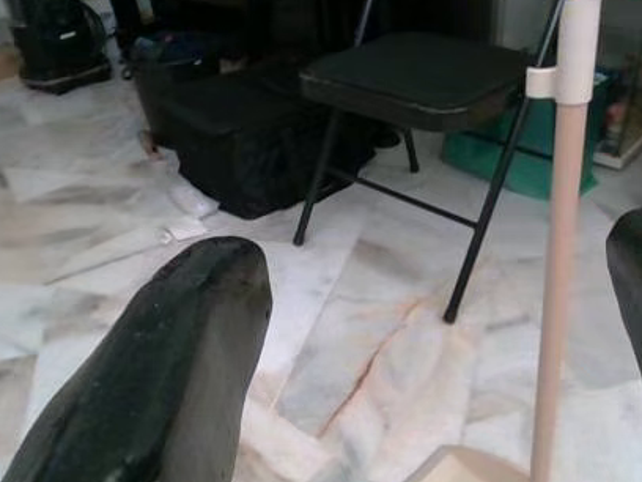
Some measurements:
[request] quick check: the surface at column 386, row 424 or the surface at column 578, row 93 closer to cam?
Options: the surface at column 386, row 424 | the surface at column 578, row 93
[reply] the surface at column 578, row 93
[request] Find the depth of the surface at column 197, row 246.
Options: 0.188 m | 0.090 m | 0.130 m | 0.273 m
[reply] 0.090 m
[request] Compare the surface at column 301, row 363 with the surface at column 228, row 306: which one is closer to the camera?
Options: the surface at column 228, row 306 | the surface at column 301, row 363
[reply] the surface at column 228, row 306
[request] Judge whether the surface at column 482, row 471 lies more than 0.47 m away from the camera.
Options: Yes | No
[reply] Yes
